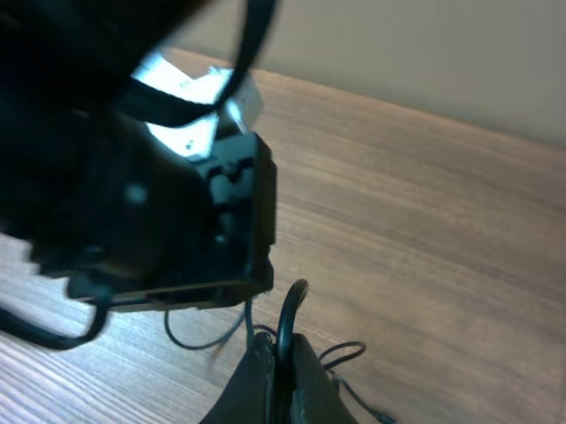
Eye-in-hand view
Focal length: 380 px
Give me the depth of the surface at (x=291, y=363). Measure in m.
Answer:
About 0.077 m
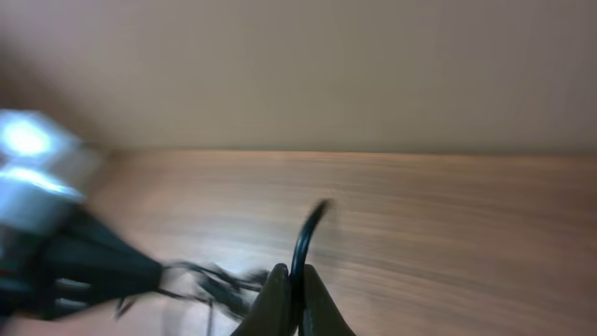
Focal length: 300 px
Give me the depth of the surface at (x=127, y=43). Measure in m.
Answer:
About 0.607 m
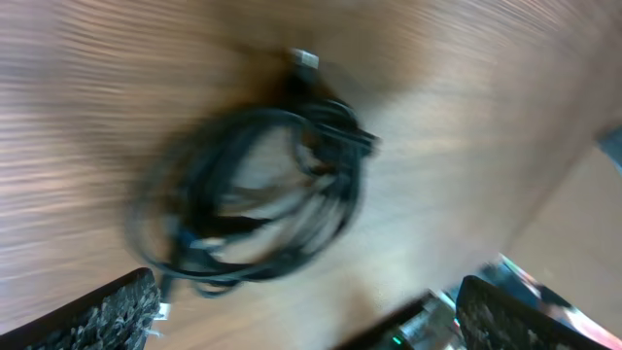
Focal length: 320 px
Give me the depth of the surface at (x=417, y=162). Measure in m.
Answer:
About 0.275 m
